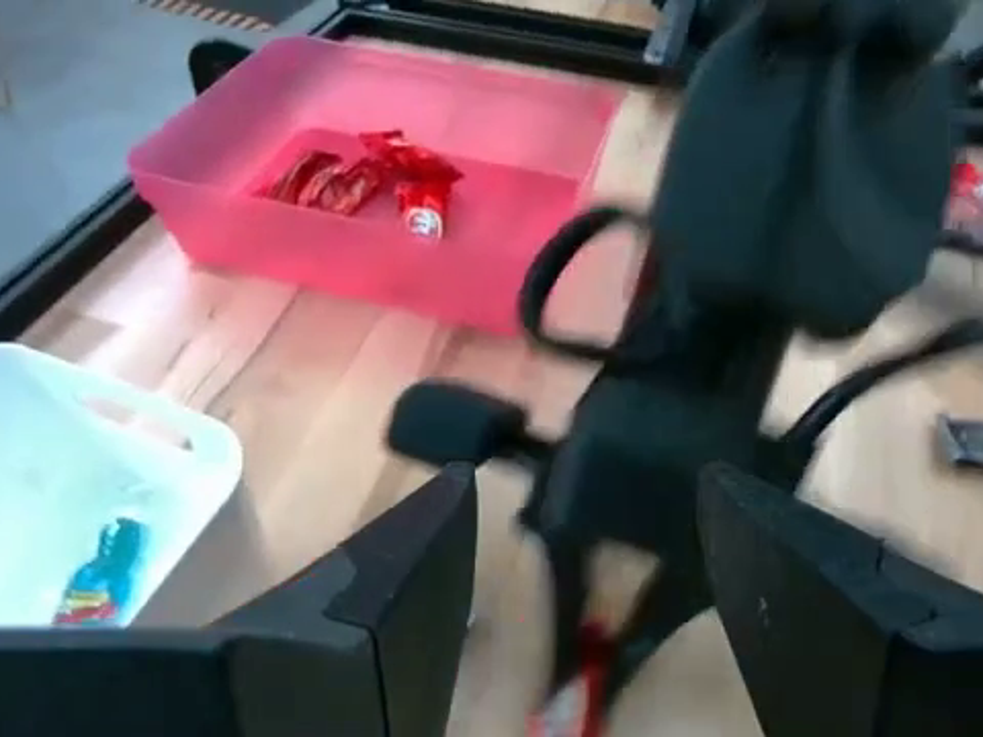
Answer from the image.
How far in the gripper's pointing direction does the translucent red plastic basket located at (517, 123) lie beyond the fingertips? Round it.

41 cm.

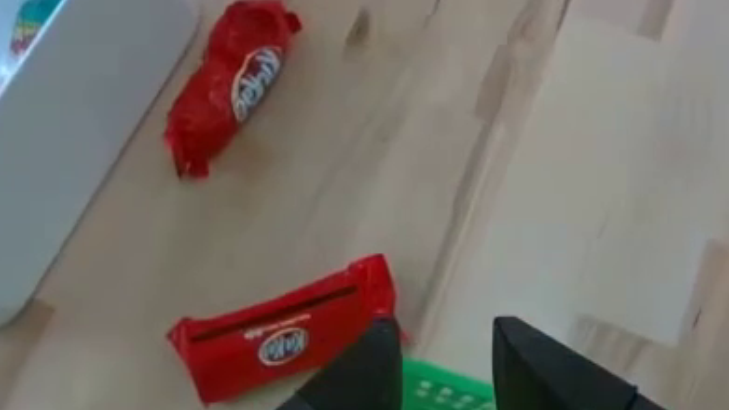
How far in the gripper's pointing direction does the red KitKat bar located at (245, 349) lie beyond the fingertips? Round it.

10 cm.

